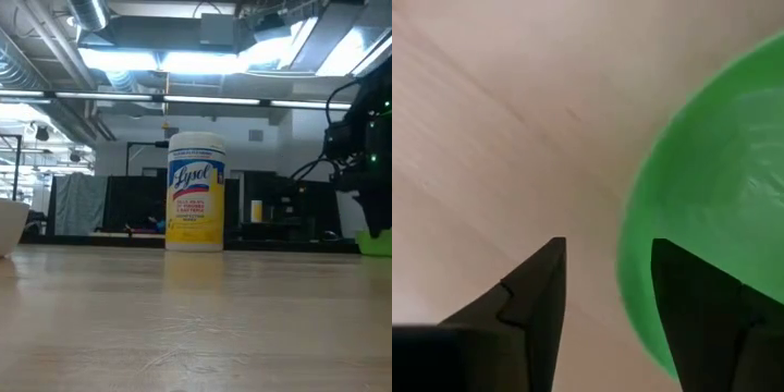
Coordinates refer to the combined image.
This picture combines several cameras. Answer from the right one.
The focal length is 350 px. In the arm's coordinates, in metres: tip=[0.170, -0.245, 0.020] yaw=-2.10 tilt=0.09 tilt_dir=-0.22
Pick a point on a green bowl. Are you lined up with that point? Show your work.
Green bowl: at (779, 173)
Spot straight below the gripper: (607, 216)
Error right in the picture ≈ 0.064 m
Error up in the picture ≈ 0.020 m
Picture right, in the arm's axes = (cos(yaw), sin(yaw)) = (cos(-2.10), sin(-2.10)) = (-0.505, -0.863)
Picture up, in the arm's axes = (-sin(yaw), cos(yaw)) = (0.863, -0.505)
Move = error right × picture right + error up × picture up = 0.064 × (-0.505, -0.863) + 0.020 × (0.863, -0.505) = (-0.015, -0.065) m
New position = tip + move = (0.170, -0.245) + (-0.015, -0.065) = (0.155, -0.310) m
Length of the move = √((-0.015)² + (-0.065)²) = 0.067 m
Lined up (within 0.02 m)? 0.067 ≥ 0.02, so no
